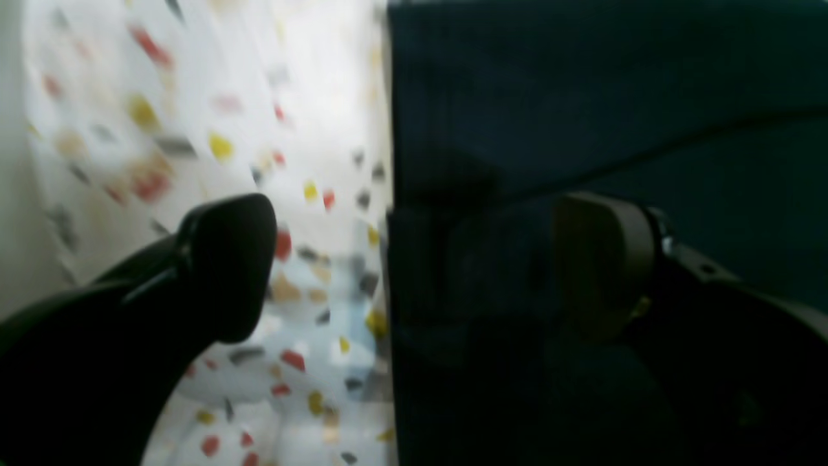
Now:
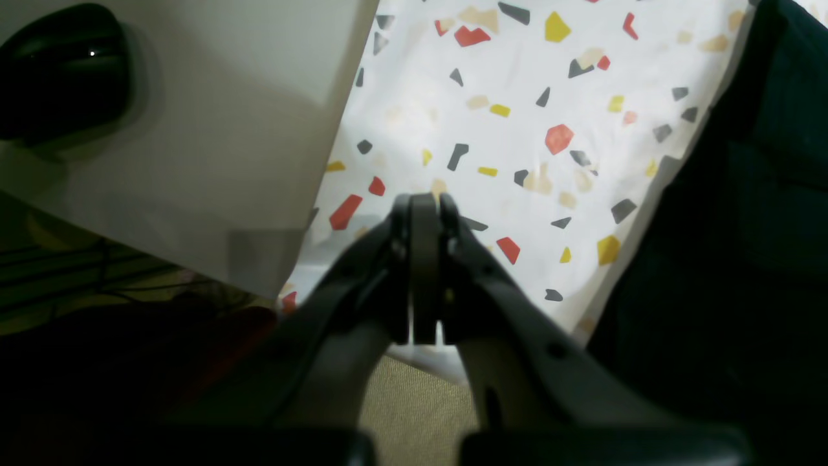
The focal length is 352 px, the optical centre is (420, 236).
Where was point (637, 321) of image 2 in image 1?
[434, 377]
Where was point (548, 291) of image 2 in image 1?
[347, 381]
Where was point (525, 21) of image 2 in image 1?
[192, 154]
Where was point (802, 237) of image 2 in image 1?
[537, 240]
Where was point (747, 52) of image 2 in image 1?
[398, 93]
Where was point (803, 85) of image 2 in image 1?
[464, 100]
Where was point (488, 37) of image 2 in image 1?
[168, 184]
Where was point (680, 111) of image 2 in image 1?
[369, 174]
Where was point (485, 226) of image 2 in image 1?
[262, 348]
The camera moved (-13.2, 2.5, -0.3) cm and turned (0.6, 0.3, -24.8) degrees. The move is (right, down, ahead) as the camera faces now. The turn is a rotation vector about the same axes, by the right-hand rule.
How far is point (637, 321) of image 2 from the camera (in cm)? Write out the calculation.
In image 1: (434, 377)
Lens distortion: small
Corrected for the turn = (434, 377) rotated by (-0.6, -0.3, 24.8) degrees = (371, 374)
Parallax in x = 371 - 637 = -266 px
Pixels from centre = 371 - 420 = -49 px
Depth = (focal length · move right - pixels from centre · move ahead) / parallax = (352 · (-13.2) - (-49) · (-0.3)) / (-266) = (-4646.4 - 14.7) / (-266) = -4661.1 / (-266) = 17.5 cm
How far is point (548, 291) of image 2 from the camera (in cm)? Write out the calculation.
In image 1: (347, 381)
Lens distortion: small
Corrected for the turn = (347, 381) rotated by (-0.6, -0.3, 24.8) degrees = (290, 341)
Parallax in x = 290 - 548 = -258 px
Pixels from centre = 290 - 420 = -130 px
Depth = (focal length · move right - pixels from centre · move ahead) / parallax = (352 · (-13.2) - (-130) · (-0.3)) / (-258) = (-4646.4 - 39) / (-258) = -4685.4 / (-258) = 18.2 cm
